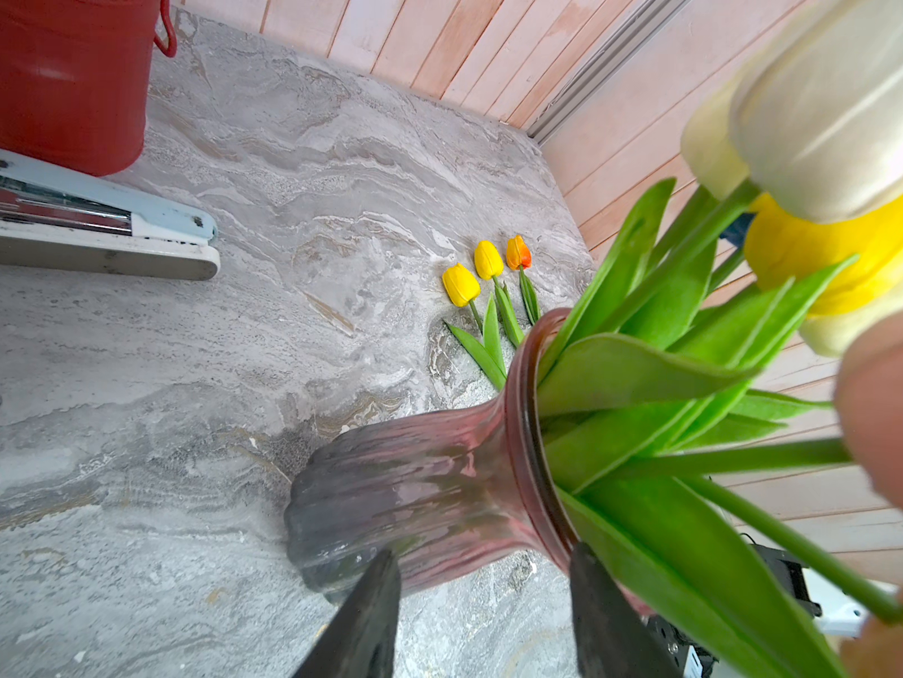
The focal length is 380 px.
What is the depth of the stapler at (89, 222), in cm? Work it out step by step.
True size ≈ 5.0 cm
Edge pixels: (83, 271), (96, 178)
Size in pixels = sqrt((96 - 83)^2 + (271 - 178)^2) = 94 px
Depth = focal length * true size / size in pixels = 380 * 5.0 / 94 = 20.2 cm
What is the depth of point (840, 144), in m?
0.07
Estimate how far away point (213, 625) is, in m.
0.20
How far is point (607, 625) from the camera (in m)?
0.07
